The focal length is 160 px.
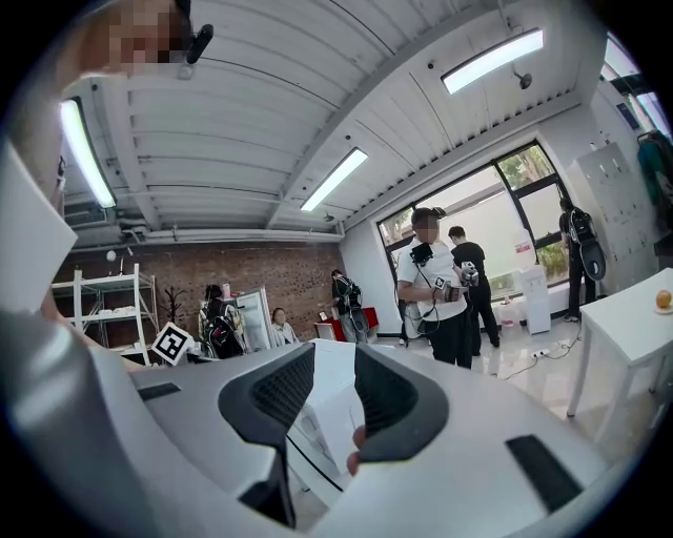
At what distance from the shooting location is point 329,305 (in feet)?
11.646

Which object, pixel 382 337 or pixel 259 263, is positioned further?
pixel 382 337

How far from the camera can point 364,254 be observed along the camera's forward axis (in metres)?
3.738

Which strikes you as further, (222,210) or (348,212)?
(348,212)

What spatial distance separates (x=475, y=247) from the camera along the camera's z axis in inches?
60.61

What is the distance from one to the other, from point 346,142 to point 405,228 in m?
2.162

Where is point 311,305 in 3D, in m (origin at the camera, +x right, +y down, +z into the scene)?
(-0.521, 0.832, 3.295)

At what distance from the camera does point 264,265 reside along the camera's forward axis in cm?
292.0

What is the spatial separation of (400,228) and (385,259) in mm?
746

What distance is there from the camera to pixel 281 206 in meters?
2.379

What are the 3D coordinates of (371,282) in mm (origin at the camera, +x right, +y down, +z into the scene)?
(826, 371, 3628)

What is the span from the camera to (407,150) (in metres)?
1.921

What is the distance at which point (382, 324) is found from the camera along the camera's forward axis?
344.6 centimetres

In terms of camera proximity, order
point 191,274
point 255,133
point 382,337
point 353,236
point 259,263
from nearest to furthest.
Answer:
1. point 255,133
2. point 191,274
3. point 259,263
4. point 382,337
5. point 353,236

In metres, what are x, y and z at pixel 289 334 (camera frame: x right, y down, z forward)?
(-0.722, 1.064, 2.294)

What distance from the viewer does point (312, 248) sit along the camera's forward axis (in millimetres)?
3744

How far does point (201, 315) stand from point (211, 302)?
0.622 ft

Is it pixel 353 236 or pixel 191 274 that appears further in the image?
pixel 353 236

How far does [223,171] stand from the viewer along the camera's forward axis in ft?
5.097

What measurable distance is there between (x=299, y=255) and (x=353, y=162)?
2.331 m

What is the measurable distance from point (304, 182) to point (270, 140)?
876 millimetres

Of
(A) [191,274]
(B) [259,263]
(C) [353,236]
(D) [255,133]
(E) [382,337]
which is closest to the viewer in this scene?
(D) [255,133]

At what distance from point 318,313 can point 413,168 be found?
3386 millimetres
